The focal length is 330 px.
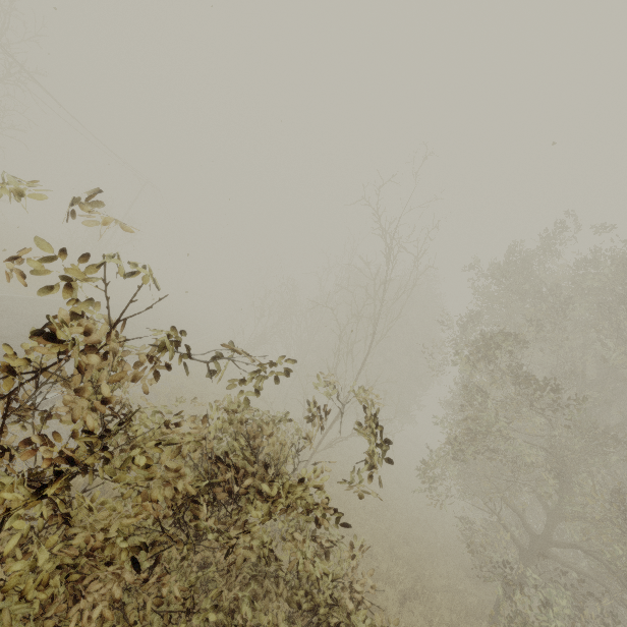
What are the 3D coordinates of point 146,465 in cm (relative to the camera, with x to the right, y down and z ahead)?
(-132, 121, 258)

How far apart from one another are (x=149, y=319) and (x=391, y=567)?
88.2 ft

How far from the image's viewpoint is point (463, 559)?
1615cm

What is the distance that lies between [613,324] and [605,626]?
342 inches

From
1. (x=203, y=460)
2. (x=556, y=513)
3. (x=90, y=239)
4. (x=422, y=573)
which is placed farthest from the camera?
(x=90, y=239)

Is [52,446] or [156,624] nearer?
[52,446]

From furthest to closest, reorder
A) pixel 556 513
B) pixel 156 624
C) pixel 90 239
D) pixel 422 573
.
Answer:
pixel 90 239 > pixel 422 573 > pixel 556 513 > pixel 156 624

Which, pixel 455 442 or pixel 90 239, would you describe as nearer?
pixel 455 442

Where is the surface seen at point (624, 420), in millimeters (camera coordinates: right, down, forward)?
(10527, 3653, 10837)

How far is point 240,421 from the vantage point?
13.2 ft

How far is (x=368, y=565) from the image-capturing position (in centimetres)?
1116

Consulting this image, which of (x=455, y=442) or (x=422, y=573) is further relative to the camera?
(x=422, y=573)

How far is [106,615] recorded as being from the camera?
8.54ft

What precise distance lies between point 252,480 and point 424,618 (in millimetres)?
11061

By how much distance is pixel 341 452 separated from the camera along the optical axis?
22.8 metres

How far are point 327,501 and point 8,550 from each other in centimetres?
239

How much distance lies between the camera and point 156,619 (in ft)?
12.5

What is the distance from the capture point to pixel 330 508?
10.8 feet

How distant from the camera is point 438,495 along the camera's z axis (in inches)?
476

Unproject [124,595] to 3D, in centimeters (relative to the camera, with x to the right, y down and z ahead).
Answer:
(-226, 339, 388)

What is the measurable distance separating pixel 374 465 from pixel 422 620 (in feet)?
33.4

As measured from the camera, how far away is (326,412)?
4.15m
